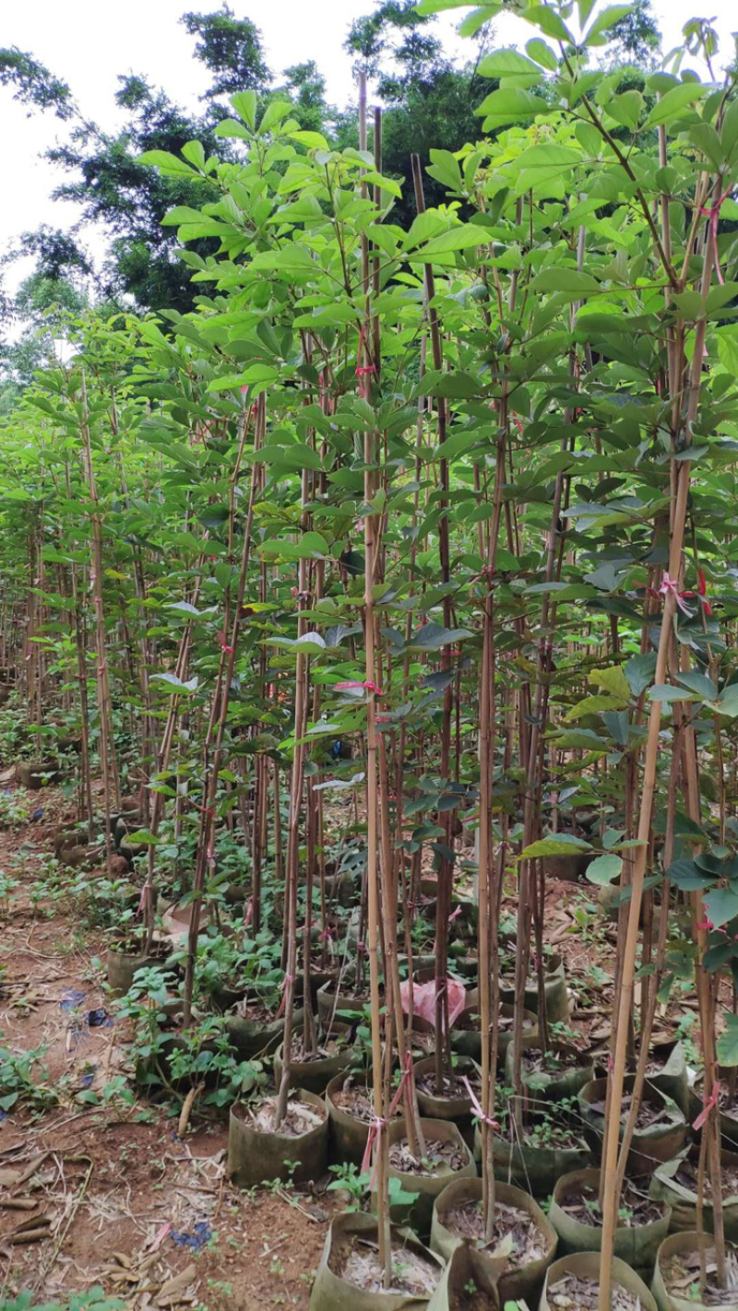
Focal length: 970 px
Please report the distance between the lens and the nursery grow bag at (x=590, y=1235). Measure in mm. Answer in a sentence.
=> The z-distance from the camera to the nursery grow bag at (x=590, y=1235) is 1497 mm.
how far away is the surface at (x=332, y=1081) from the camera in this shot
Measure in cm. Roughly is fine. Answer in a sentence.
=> The z-distance from the camera to the surface at (x=332, y=1081) is 190 cm.
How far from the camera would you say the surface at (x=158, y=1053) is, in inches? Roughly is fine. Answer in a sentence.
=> The depth of the surface at (x=158, y=1053) is 82 in.
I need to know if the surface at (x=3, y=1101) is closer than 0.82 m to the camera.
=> No.
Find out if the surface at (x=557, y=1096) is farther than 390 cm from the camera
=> No.
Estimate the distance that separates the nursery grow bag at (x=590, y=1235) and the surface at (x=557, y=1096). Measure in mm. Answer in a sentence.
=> The real-world distance between the nursery grow bag at (x=590, y=1235) and the surface at (x=557, y=1096) is approximately 333 mm.
